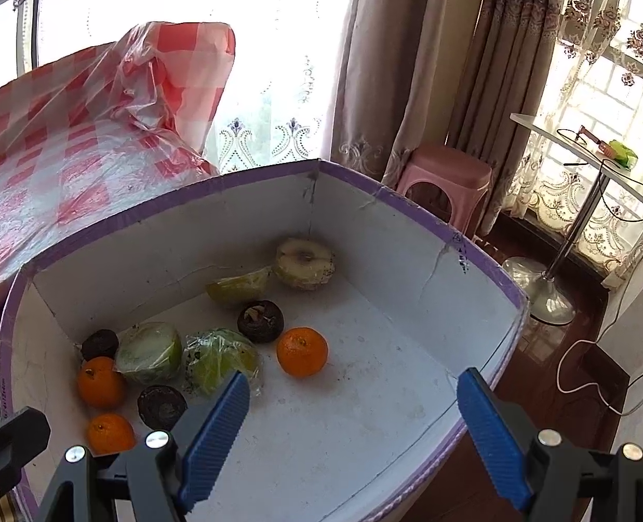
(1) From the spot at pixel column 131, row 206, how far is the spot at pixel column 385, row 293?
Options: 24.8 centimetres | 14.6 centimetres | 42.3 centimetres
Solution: 24.8 centimetres
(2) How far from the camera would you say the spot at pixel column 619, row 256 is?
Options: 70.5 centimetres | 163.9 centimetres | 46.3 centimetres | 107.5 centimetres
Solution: 107.5 centimetres
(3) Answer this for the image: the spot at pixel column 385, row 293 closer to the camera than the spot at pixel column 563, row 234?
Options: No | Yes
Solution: Yes
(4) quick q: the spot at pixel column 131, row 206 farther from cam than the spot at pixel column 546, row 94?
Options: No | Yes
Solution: No
